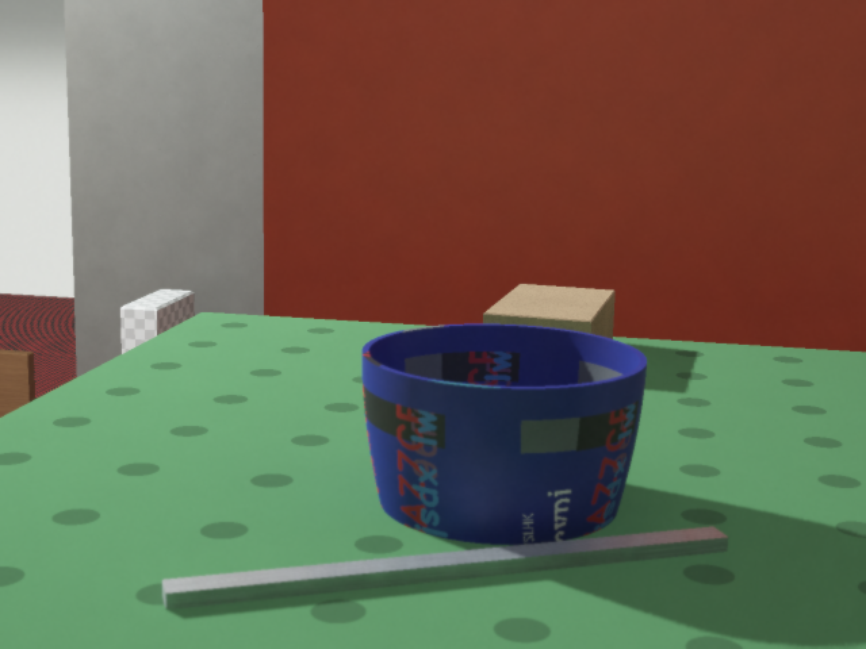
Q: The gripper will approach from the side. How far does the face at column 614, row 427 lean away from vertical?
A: Around 5 degrees
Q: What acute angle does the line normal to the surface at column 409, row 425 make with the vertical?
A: Around 85 degrees
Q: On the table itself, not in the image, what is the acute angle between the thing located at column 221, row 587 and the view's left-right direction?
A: Around 17 degrees
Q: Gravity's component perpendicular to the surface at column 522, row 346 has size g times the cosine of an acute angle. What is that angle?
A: Around 87 degrees
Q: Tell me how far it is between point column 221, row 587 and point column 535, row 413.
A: Around 12.4 centimeters
